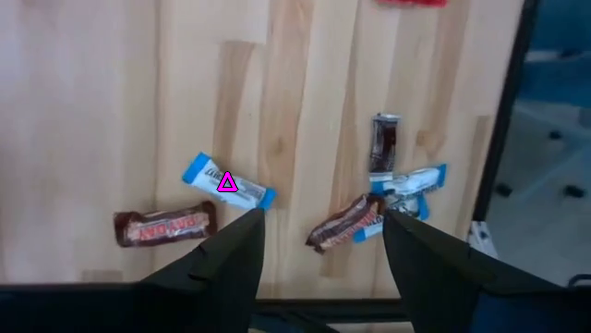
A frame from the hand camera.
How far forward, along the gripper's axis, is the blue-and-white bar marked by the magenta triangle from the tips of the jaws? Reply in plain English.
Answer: Something like 7 in.
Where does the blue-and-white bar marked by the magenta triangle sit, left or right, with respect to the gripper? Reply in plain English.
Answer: It's left for the blue-and-white bar marked by the magenta triangle.
